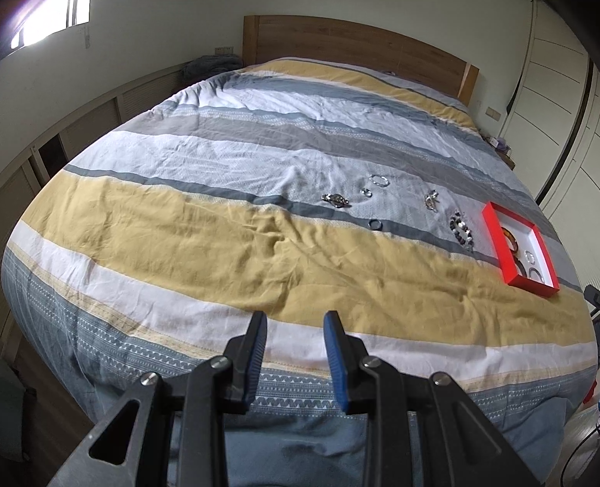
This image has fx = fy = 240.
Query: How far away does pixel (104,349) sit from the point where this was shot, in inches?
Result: 6.7 in
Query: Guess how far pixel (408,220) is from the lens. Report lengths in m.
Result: 0.371 m
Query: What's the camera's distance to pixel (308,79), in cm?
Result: 111.7 cm
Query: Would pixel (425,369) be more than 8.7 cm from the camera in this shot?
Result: yes
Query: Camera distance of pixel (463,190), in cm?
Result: 49.3 cm
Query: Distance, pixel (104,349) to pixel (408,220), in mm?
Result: 465 mm
